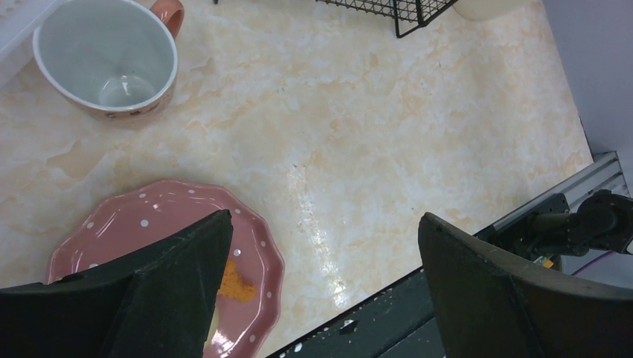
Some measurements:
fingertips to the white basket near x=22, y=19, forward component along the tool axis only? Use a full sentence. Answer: Counting only the direction the gripper points, the white basket is ahead of the jaw tips by 0.118 m.
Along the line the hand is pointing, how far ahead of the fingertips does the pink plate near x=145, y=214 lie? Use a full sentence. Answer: The remaining forward travel before the fingers are even with the pink plate is 0.081 m.
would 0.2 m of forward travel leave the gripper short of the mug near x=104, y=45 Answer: No.
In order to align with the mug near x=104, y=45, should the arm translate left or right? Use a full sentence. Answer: With the gripper as reference, the mug near x=104, y=45 sits to the left.
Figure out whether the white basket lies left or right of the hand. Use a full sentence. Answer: Aligning the TCP with the white basket requires a shift to the left.
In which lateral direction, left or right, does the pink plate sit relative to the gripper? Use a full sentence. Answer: To reach the pink plate, the hand has to go left.
